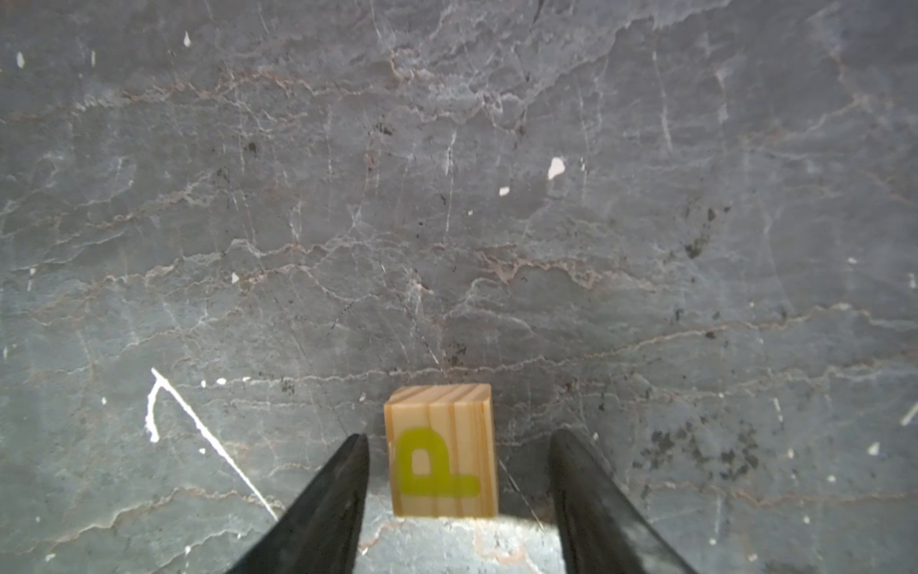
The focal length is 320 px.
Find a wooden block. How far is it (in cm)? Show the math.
Location: (438, 417)
Opposite edges: (389, 455), (494, 448)
Apparent size = √((494 − 389)² + (455 − 448)²) = 105 px
Actual size ≈ 2.9 cm
Depth = focal length × actual size / apparent size = 320 × 2.9 / 105 = 8.8 cm
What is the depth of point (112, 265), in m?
0.12
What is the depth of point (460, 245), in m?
0.10
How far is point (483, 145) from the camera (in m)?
0.10
